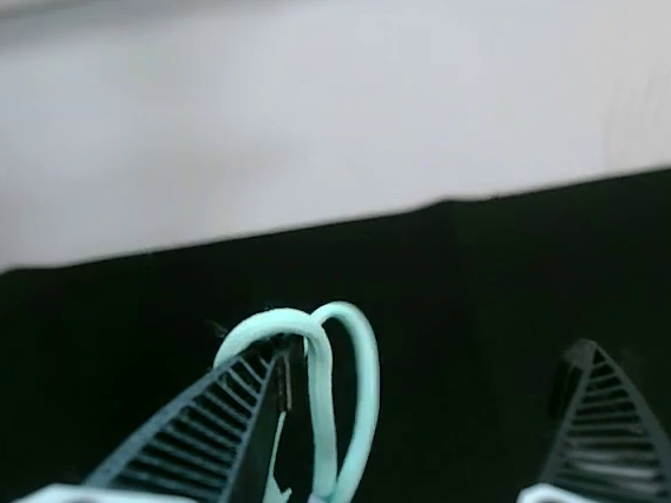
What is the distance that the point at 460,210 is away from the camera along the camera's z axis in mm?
473

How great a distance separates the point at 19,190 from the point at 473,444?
1.382 feet

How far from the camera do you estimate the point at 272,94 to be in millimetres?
413

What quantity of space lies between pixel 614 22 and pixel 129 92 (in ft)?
1.17

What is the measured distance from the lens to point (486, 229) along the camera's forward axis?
0.46m

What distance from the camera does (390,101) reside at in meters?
0.43

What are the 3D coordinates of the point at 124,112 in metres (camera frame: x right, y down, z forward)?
(-0.163, -0.108, 0.412)

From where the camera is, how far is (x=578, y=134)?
453 mm

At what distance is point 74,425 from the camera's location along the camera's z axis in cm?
41.8

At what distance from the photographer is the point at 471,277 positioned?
43.3 centimetres

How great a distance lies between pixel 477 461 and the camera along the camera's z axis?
35.1 cm

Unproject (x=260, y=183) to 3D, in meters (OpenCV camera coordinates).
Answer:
(-0.069, -0.062, 0.485)

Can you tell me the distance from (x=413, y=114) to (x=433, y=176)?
65 millimetres

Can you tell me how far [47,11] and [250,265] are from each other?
0.24m

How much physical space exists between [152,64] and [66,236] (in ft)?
0.69

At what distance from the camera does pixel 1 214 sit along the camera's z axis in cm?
47.8

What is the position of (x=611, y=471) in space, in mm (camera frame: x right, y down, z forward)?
(43, 34, 84)

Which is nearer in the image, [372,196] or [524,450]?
[524,450]

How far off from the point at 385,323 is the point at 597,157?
0.765 feet
